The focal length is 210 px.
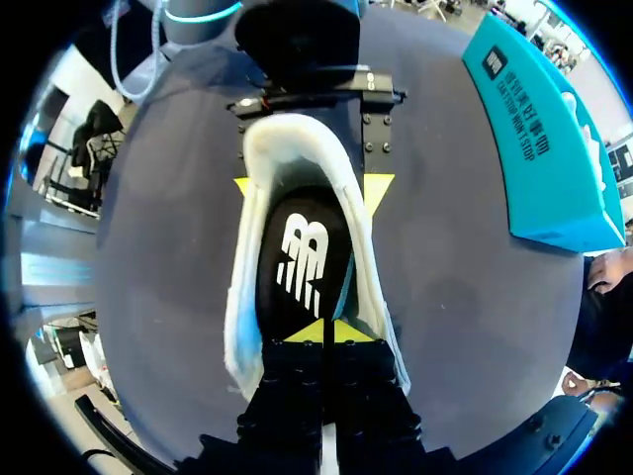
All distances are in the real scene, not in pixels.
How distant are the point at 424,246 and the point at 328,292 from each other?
119 millimetres

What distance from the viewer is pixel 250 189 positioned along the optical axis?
0.10 meters

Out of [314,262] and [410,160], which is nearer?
[314,262]

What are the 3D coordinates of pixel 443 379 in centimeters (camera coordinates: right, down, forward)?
(12.7, 15.3, 17.1)

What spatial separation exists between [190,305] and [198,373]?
0.284 ft

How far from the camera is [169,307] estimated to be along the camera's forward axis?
180 mm

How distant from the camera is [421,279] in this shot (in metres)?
0.18

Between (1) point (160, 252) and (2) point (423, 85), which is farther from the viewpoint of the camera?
(2) point (423, 85)

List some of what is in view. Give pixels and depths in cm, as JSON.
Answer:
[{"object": "black insole", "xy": [297, 257], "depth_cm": 11.4}]

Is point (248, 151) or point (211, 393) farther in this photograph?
point (211, 393)

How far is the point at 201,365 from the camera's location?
0.17 metres

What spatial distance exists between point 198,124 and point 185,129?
0.077 feet

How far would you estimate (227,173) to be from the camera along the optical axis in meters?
0.20

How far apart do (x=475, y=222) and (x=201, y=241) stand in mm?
295

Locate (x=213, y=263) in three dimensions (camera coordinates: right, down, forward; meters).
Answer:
(-0.118, 0.021, 0.185)

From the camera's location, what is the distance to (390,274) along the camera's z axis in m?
0.18

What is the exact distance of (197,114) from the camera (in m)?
0.20

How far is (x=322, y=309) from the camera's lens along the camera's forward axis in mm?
113
